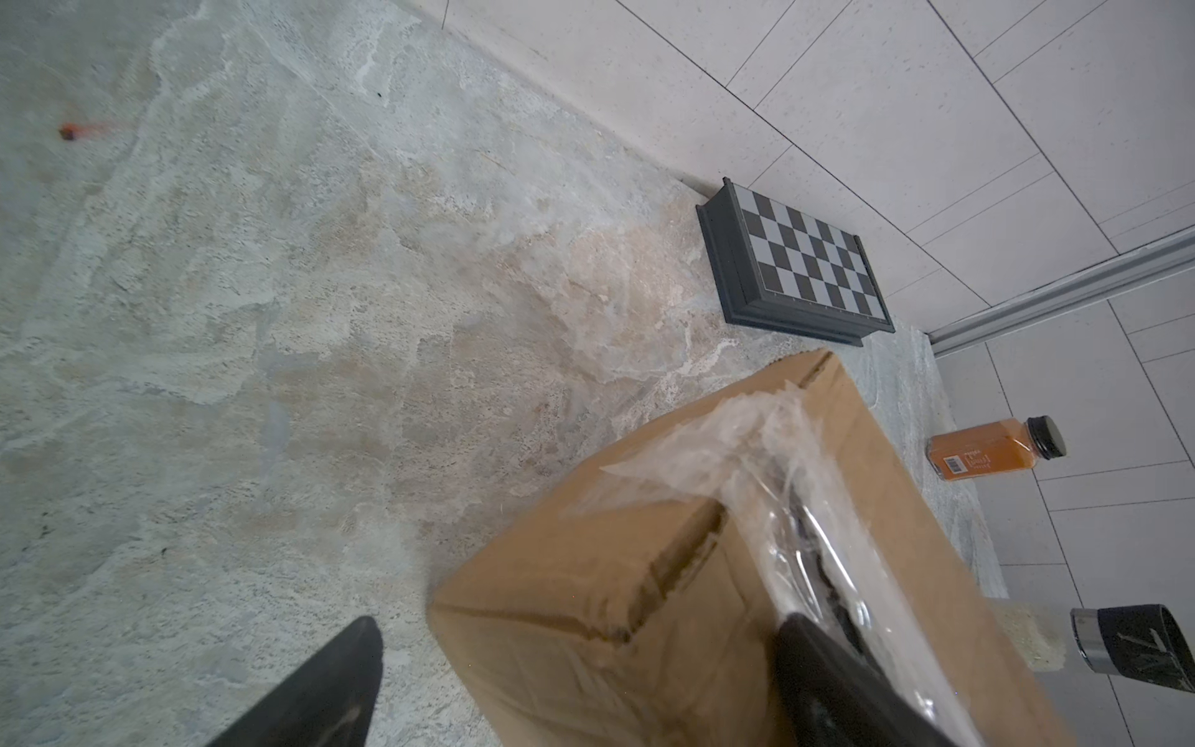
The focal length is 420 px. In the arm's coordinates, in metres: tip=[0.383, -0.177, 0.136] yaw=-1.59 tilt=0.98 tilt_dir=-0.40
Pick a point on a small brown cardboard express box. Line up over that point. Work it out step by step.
Small brown cardboard express box: pixel (604, 626)
Spot straight below the gripper: (573, 639)
Gap right in the image ≈ -0.004 m
Gap up in the image ≈ 0.003 m
Image right, in the arm's axes = (cos(yaw), sin(yaw)) = (cos(-1.59), sin(-1.59)) = (-0.019, -1.000)
Image up, in the arm's axes = (-sin(yaw), cos(yaw)) = (1.000, -0.019)
Move = gap right × image right + gap up × image up = -0.004 × (-0.019, -1.000) + 0.003 × (1.000, -0.019) = (0.003, 0.004) m
New position = tip + move = (0.383, -0.177) + (0.003, 0.004) = (0.386, -0.173) m
Distance to move = √(0.003² + 0.004²) = 0.005 m
Lined up before the move (within 0.02 m)? 0.005 < 0.02, so yes
